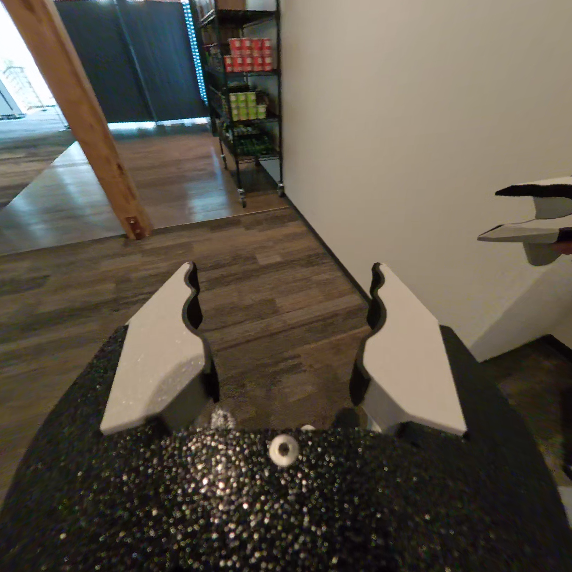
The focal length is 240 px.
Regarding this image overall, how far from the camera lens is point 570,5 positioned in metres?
0.50

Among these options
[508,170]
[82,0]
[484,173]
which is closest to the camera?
[508,170]

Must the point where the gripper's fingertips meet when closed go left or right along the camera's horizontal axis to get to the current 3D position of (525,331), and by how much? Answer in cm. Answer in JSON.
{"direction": "right", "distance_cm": 104.7}

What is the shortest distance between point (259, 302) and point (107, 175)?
1.42m

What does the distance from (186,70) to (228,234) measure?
493.4 centimetres

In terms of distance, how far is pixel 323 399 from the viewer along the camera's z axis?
1.12 metres

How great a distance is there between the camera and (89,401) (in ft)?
0.20

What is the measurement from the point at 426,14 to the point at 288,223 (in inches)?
61.54

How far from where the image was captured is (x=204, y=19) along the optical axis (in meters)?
2.05

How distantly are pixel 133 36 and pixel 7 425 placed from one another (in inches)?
245.67

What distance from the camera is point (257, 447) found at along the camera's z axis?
51 millimetres

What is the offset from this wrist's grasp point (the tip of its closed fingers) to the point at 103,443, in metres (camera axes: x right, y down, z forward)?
(-0.042, 0.050, -0.098)

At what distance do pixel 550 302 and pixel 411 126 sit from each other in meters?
0.83

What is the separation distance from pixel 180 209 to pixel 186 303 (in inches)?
105.48

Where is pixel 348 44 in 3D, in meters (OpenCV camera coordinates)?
(0.300, -1.157, 1.148)

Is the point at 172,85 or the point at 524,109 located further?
the point at 172,85

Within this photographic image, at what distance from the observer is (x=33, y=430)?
3.385ft

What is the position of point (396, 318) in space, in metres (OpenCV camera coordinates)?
(0.042, 0.012, 0.091)

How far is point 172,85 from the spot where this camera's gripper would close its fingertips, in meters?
6.67

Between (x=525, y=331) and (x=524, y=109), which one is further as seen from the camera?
(x=525, y=331)

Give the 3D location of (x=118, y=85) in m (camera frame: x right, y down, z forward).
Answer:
(-3.280, -3.928, 4.698)

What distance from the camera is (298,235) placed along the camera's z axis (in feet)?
6.91

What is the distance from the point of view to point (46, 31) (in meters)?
1.22

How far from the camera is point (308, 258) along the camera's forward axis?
1.87 metres

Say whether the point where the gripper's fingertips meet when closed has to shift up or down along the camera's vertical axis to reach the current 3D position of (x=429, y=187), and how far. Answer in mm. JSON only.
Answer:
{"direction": "up", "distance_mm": 362}

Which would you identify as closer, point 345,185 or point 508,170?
point 508,170

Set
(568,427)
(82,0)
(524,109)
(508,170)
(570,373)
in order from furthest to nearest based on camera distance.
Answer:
1. (82,0)
2. (570,373)
3. (568,427)
4. (508,170)
5. (524,109)
